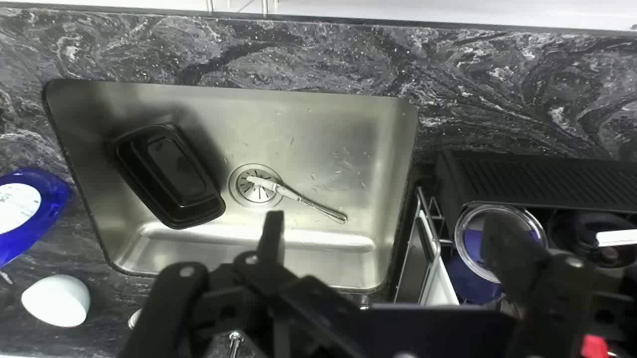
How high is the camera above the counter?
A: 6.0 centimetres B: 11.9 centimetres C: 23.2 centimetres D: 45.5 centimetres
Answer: D
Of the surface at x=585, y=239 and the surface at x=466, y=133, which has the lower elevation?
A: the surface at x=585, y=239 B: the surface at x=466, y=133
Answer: B
